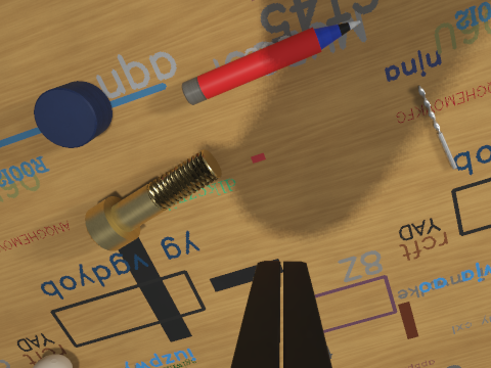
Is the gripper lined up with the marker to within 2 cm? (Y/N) N
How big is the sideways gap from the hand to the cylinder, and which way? Roughly 11.3 cm left for the cylinder.
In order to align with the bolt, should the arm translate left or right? I'm going with left.
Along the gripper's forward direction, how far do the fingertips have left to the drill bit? 14.0 cm.
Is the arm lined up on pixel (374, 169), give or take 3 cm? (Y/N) N
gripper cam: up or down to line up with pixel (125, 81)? The gripper should go up.
